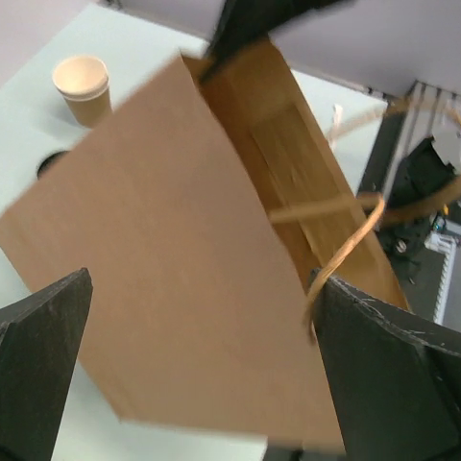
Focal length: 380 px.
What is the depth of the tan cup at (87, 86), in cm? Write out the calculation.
Physical span: about 8.2 cm
Opposite edges: (65, 101), (107, 74)
Span in the image = sqrt((107 - 65)^2 + (101 - 74)^2) = 50 px
Depth = focal length * physical span / span in the image = 380 * 8.2 / 50 = 62.3 cm
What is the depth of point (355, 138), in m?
0.692
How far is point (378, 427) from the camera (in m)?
0.091
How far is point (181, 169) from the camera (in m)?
0.219
